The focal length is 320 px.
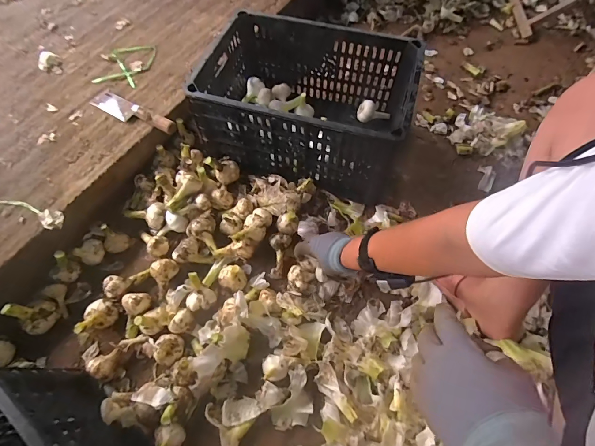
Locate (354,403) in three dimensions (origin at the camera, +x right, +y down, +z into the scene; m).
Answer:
(0.098, 0.313, 0.562)

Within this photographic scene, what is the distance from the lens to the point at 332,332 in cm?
61.1

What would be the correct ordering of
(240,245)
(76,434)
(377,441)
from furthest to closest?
(240,245), (377,441), (76,434)

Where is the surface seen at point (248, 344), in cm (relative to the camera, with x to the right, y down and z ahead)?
(-9.4, 23.5, 62.7)

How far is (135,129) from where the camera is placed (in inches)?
29.60

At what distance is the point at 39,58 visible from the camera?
33.53 inches

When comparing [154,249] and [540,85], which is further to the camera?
[540,85]

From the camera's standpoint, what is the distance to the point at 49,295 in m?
0.663

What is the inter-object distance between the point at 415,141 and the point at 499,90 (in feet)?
1.182

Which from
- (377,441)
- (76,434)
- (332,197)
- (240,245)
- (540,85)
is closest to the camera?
(76,434)

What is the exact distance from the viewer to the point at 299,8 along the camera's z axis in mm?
990

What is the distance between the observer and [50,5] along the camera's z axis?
972 mm

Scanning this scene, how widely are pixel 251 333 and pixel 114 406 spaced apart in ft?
0.829

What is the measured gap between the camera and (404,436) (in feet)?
1.763

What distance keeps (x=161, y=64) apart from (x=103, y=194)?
1.270ft

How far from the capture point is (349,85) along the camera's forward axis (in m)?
0.834

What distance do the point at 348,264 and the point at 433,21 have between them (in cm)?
100.7

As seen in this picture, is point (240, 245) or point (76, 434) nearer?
point (76, 434)

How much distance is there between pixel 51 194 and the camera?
66.8 centimetres

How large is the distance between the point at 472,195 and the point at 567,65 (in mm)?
664

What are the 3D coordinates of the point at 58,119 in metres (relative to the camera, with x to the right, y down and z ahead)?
(-0.563, -0.245, 0.762)

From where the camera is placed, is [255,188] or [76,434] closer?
[76,434]

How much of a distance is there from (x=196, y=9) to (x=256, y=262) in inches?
31.70
